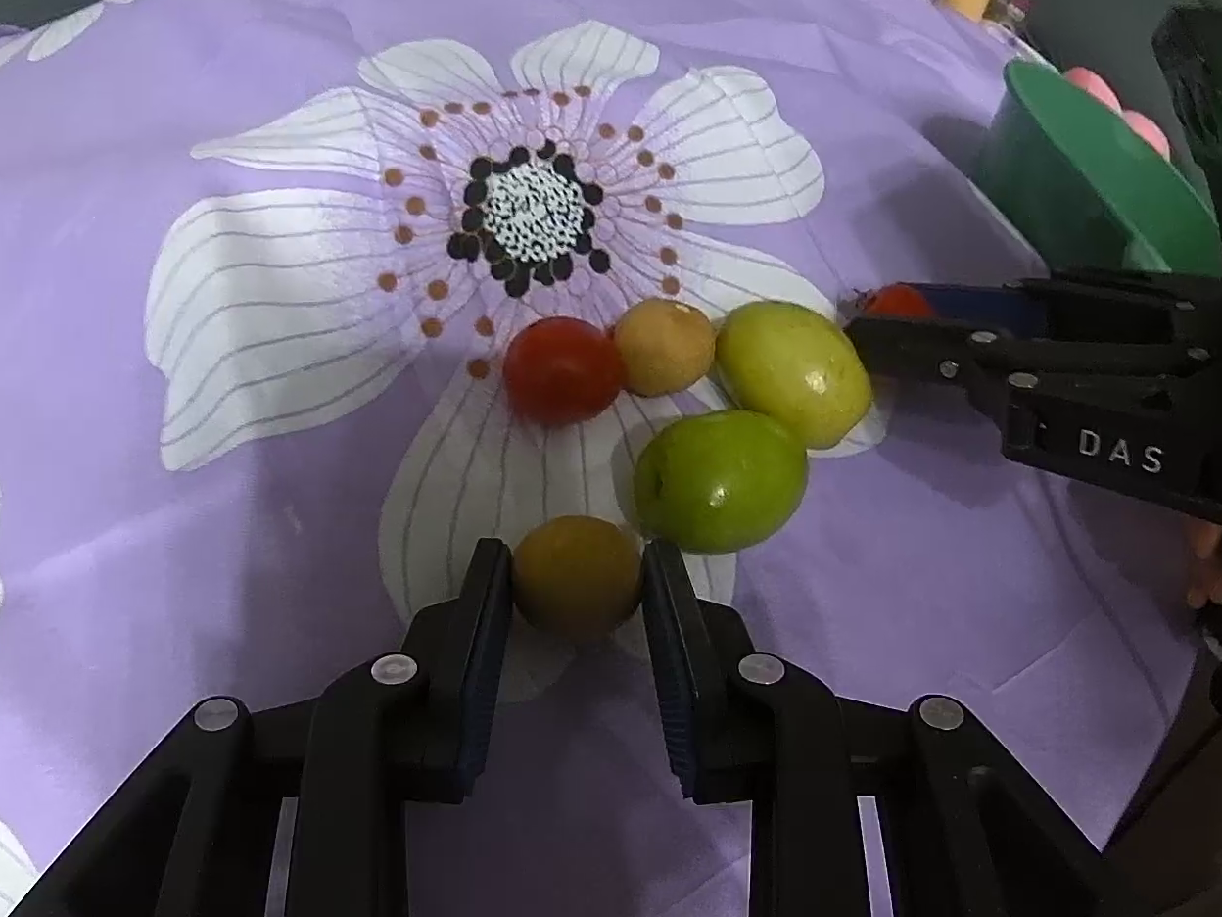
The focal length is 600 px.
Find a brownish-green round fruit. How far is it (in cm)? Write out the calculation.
Position in the image: (576, 566)
Edges: (576, 515), (576, 641)
Apparent size = 641 - 515 = 126 px
True size ≈ 2.4 cm
Distance = focal length · true size / apparent size = 600 · 2.4 / 126 = 11.4 cm
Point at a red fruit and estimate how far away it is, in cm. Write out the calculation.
Position in the image: (560, 367)
Edges: (504, 382), (621, 358)
Apparent size = √((621 - 504)² + (382 - 358)²) = 119 px
True size ≈ 2.9 cm
Distance = focal length · true size / apparent size = 600 · 2.9 / 119 = 14.6 cm
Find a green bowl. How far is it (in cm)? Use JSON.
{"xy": [1060, 164], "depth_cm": 16.7}
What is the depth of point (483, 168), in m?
0.168
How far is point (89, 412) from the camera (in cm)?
12.4
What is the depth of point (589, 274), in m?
0.173
